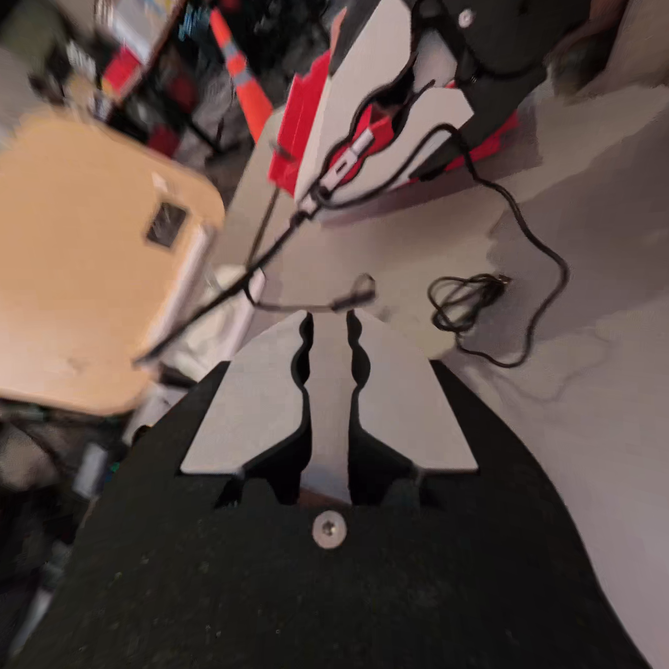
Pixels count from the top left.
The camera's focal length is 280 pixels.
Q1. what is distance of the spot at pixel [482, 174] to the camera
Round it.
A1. 32 cm

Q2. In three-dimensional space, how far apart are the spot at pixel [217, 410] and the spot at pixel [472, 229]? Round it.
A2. 33 cm

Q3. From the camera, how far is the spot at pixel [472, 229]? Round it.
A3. 31 cm

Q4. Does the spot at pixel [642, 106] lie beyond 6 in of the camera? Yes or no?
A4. Yes

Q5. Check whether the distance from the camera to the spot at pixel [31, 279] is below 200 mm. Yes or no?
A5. No

